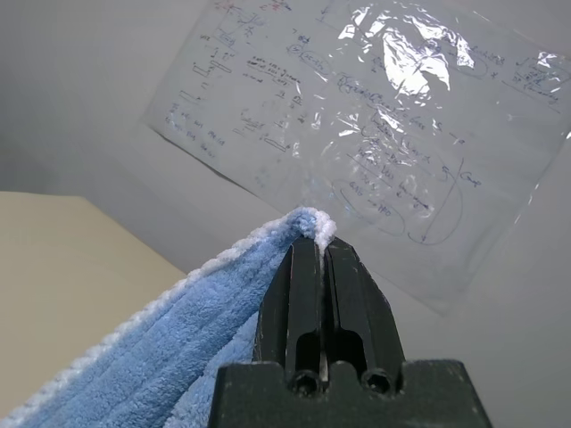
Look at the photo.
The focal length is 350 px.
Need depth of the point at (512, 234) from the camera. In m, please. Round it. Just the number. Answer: 0.73
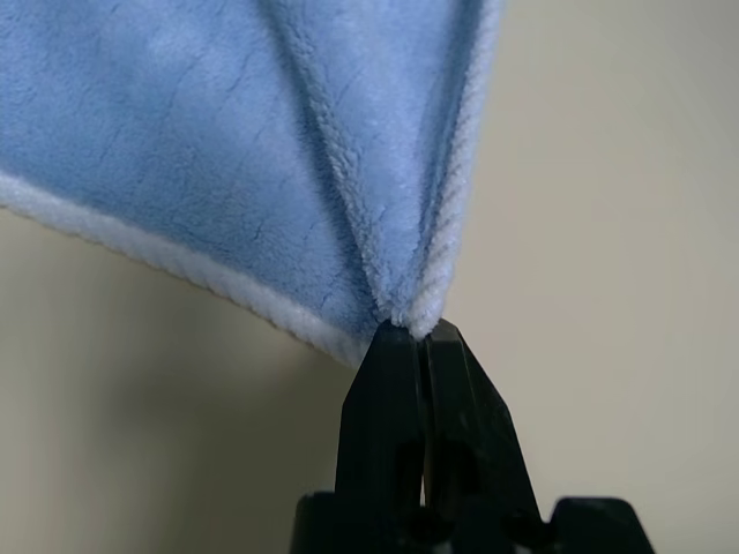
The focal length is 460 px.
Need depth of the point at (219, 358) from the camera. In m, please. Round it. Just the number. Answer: 0.15
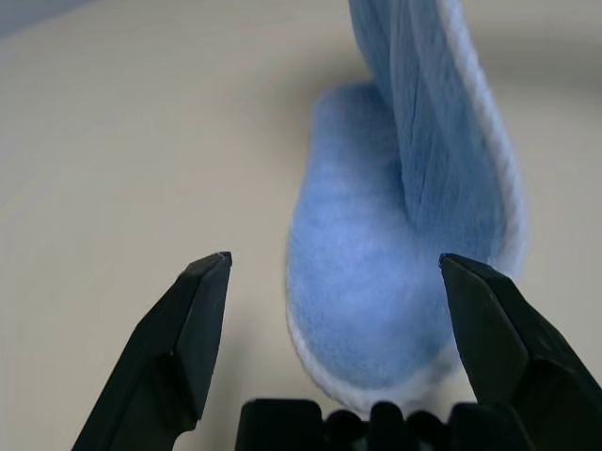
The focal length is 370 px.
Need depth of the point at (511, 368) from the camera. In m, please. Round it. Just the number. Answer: 0.08
